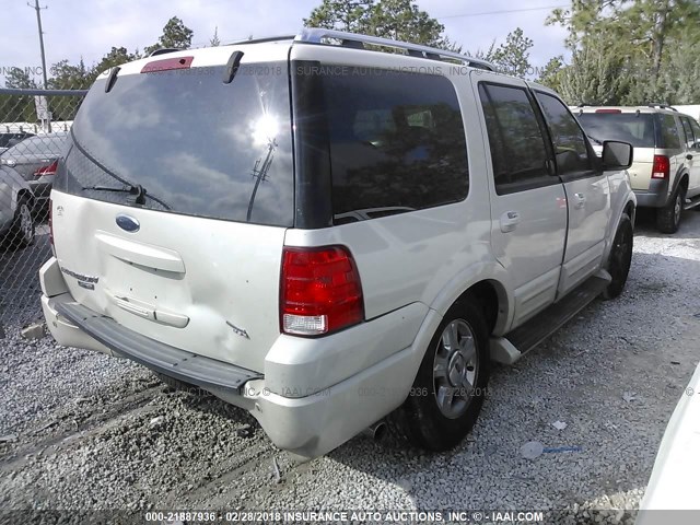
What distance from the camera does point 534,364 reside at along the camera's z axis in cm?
391

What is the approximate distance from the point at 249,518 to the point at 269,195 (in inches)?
58.5

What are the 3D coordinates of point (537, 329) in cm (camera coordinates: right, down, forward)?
(124, 44, 353)

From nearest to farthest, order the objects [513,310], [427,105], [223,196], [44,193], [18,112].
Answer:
[223,196] → [427,105] → [513,310] → [18,112] → [44,193]

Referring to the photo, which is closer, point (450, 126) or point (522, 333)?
point (450, 126)

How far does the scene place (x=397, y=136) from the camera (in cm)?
238

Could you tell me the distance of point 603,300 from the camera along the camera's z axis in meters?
5.20

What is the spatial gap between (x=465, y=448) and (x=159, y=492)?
1.59m

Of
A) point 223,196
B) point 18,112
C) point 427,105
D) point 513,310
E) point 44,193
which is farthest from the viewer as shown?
point 44,193

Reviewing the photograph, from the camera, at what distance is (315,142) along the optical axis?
2016 millimetres

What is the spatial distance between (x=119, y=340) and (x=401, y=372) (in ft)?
4.43

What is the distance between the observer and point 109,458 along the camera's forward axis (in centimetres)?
282

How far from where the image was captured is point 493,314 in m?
3.23

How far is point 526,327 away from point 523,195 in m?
0.92

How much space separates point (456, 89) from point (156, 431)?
8.26 ft

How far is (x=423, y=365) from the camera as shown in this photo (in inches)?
100

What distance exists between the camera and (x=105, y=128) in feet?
8.83

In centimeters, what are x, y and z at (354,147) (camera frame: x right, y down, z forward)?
(2, -47, 216)

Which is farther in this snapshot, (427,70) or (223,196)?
(427,70)

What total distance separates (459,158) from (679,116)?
26.1 ft

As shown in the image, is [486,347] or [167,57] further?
[486,347]

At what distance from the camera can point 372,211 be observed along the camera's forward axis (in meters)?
2.19

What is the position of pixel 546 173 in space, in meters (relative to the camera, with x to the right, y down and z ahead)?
(1.30, -0.59, 3.54)
